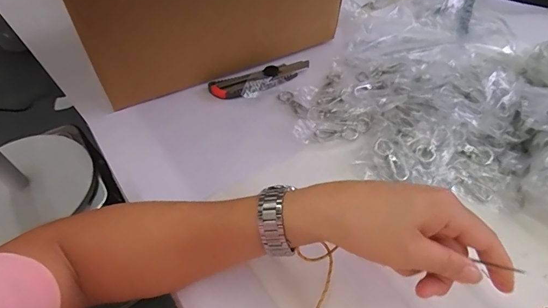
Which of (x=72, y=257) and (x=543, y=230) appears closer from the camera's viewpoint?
(x=72, y=257)

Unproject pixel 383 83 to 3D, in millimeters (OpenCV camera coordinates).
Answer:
(155, -100, 509)

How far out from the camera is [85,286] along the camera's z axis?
12.62 inches

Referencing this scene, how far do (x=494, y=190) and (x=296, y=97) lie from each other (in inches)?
10.77

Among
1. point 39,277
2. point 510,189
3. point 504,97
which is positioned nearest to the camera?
point 39,277

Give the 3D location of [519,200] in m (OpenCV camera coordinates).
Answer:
(0.277, 0.053, 0.402)

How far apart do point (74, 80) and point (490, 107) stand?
1.07 meters

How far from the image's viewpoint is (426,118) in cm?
44.2

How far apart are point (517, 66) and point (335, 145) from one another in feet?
1.04

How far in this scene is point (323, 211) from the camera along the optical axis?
269 millimetres

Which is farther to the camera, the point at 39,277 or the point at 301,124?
the point at 301,124

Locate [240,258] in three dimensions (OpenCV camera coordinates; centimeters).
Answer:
(-3.0, 9.5, 32.7)

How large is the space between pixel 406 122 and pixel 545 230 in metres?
0.19

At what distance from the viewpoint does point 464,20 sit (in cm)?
61.5

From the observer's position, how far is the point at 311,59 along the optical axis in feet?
1.86

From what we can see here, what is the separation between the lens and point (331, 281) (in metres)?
0.34

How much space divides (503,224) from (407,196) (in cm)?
20.1

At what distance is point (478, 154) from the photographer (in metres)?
0.43

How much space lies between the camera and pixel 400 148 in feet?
1.42

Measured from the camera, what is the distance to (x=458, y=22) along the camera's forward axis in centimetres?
60.8

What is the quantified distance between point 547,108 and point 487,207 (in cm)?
14.6

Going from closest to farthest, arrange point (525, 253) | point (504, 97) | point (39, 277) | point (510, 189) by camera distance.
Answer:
point (39, 277), point (525, 253), point (510, 189), point (504, 97)
